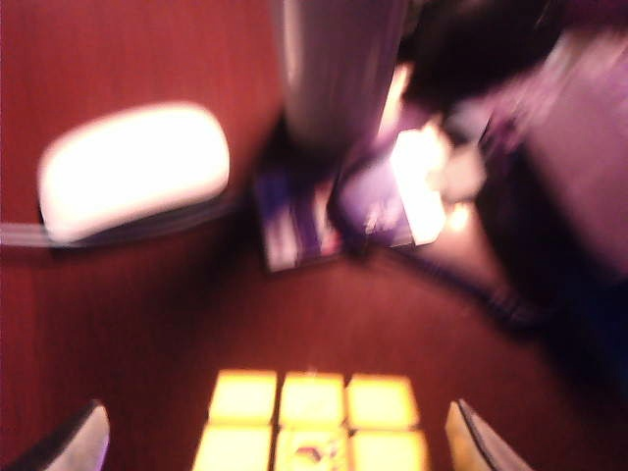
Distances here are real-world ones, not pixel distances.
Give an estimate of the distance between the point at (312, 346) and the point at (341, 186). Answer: About 9.6 cm
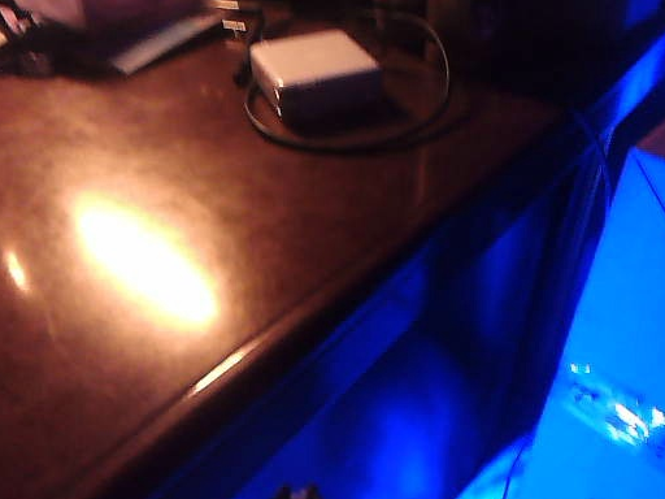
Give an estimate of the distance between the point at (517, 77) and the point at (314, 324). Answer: About 30.9 cm
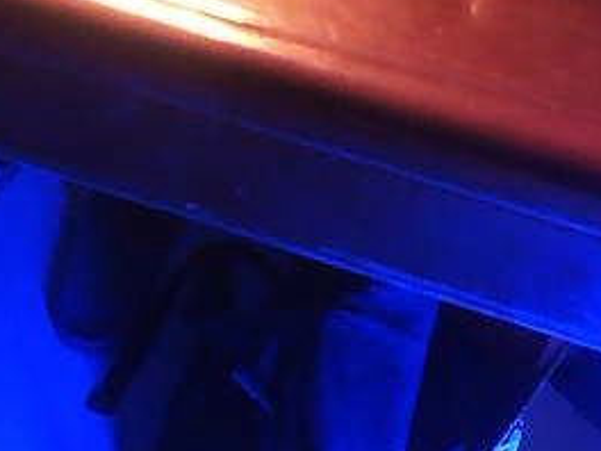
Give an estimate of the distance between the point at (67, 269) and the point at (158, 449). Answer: About 22.9 cm
